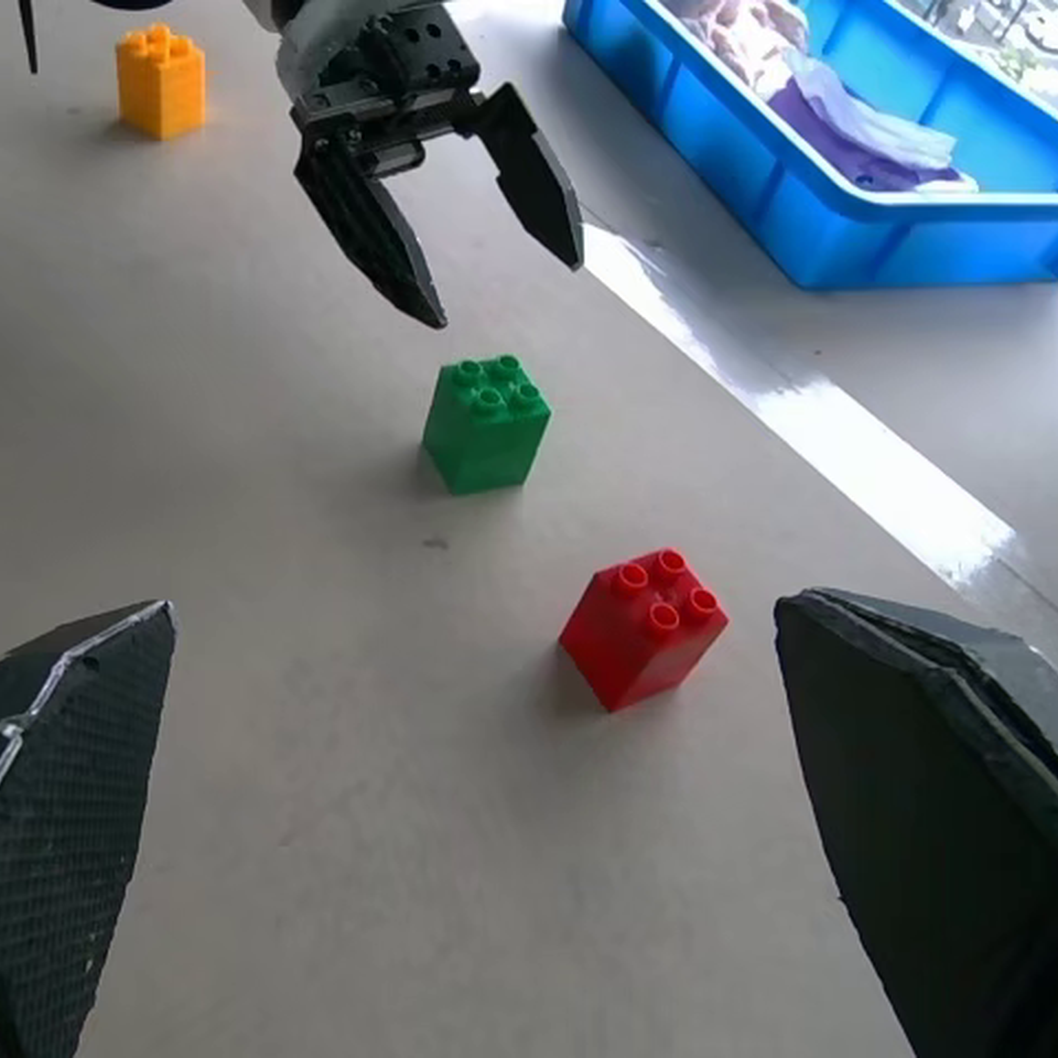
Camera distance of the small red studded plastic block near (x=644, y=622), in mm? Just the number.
249

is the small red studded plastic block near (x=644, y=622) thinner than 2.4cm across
No

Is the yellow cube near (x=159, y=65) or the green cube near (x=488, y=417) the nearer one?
green cube

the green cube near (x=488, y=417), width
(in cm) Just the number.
4.5

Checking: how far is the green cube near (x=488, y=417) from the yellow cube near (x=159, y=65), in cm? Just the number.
25.9

